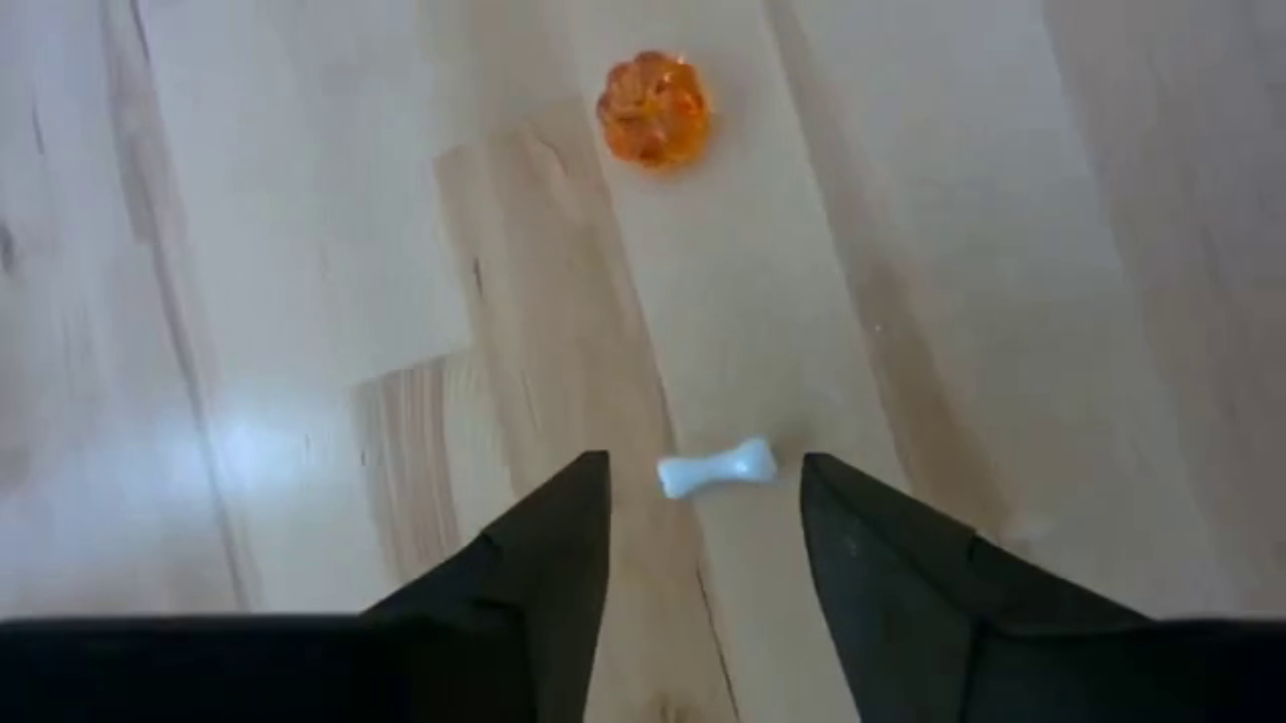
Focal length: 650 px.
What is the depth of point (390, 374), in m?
0.167
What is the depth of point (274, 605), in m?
0.182
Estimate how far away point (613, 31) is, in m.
0.144
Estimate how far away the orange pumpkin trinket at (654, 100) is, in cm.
13.0
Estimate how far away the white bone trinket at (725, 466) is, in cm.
14.0
